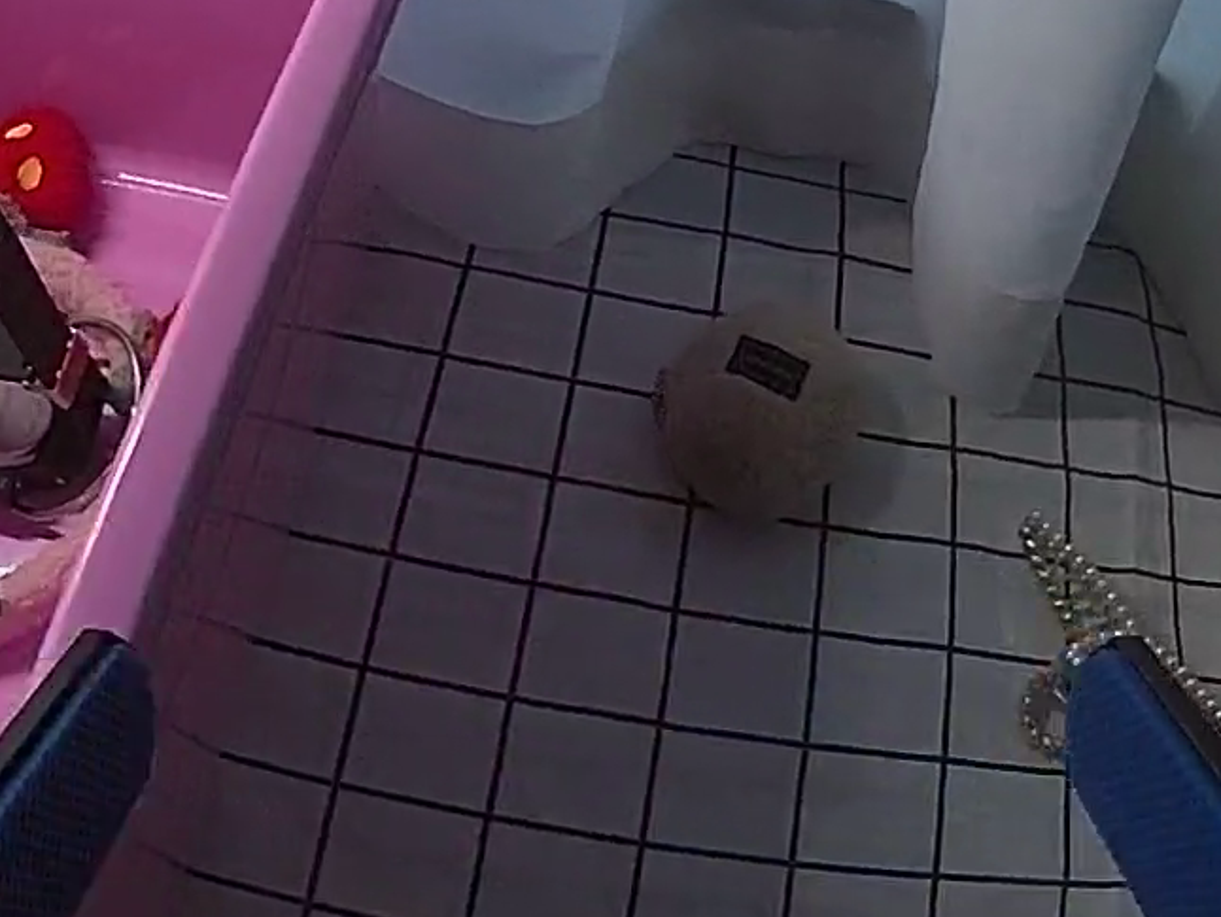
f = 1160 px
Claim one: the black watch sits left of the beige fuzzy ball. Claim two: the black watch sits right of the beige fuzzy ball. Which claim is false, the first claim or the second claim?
the second claim
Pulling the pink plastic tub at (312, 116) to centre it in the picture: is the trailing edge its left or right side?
left
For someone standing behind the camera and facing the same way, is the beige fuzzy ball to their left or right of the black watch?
right
